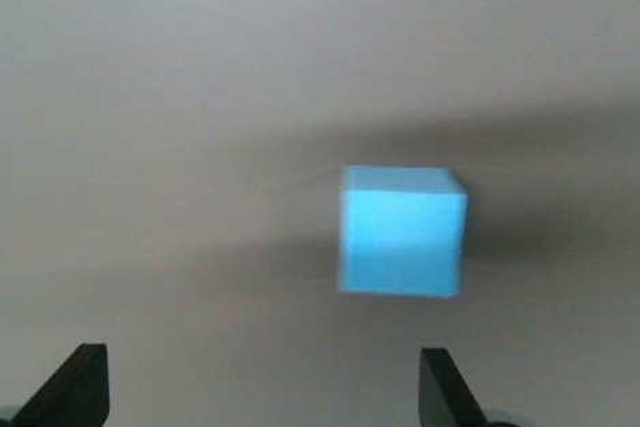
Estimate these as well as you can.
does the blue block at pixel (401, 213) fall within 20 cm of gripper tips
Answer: Yes.
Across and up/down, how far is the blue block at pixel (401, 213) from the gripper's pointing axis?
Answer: 6.2 cm right; 2.5 cm up.
